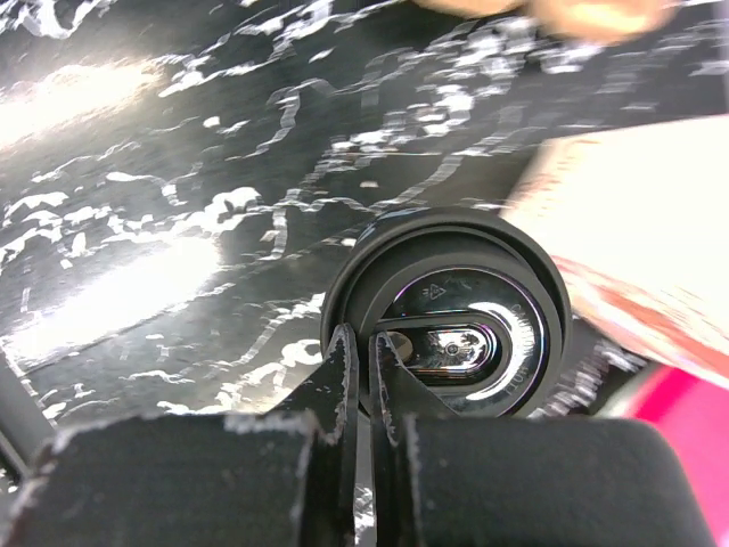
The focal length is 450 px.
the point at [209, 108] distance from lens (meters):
0.32
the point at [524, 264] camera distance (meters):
0.15
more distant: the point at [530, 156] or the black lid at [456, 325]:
point at [530, 156]
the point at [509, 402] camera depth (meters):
0.16
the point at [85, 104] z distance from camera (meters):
0.30
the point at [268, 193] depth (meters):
0.34
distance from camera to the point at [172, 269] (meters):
0.33
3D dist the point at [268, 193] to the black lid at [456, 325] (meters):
0.24
